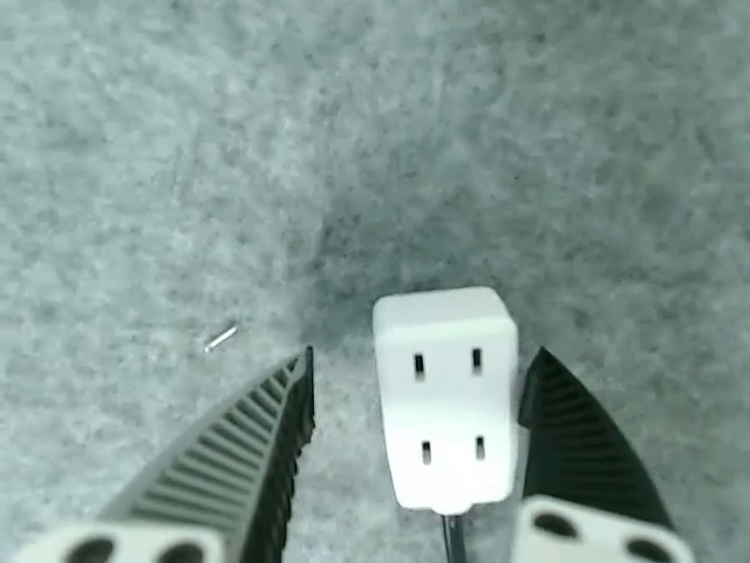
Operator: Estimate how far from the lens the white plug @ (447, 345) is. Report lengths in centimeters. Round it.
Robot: about 10 cm
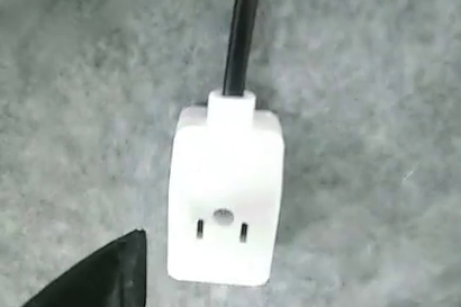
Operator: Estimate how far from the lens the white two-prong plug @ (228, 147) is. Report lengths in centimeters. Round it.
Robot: about 13 cm
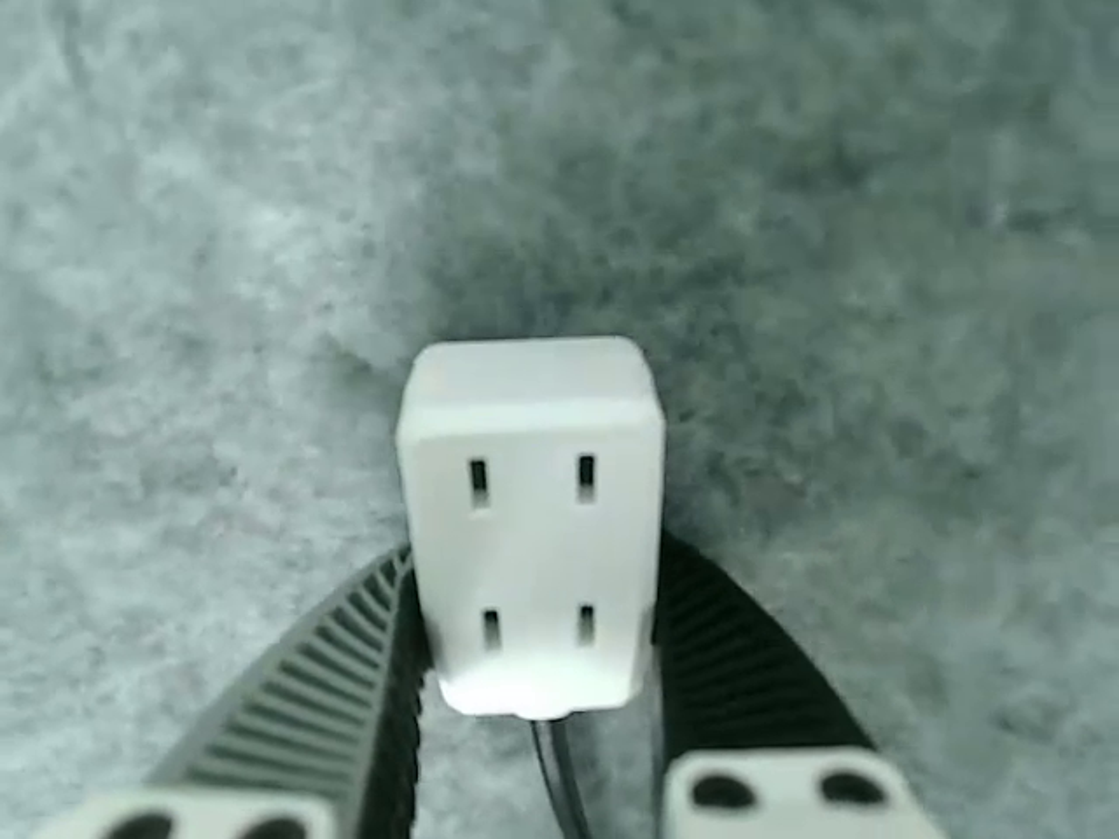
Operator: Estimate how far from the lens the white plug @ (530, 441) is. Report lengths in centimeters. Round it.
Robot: about 9 cm
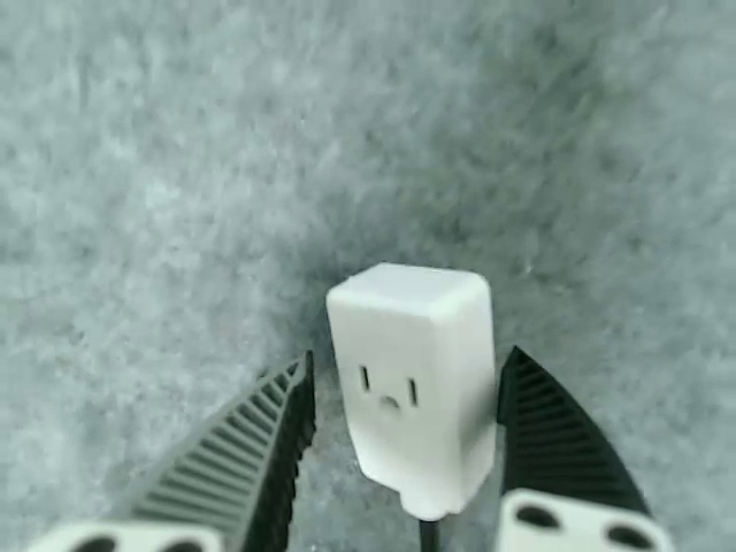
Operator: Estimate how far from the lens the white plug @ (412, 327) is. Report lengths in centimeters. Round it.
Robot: about 9 cm
